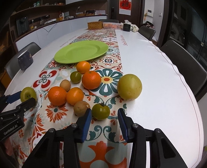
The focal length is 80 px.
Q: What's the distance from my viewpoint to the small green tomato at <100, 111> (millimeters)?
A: 119 millimeters.
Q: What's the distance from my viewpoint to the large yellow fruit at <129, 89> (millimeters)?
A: 128 millimeters.
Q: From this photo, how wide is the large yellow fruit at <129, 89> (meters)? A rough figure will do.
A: 0.05 meters.
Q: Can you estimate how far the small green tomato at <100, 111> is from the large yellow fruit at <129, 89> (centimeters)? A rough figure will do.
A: 6 centimeters.
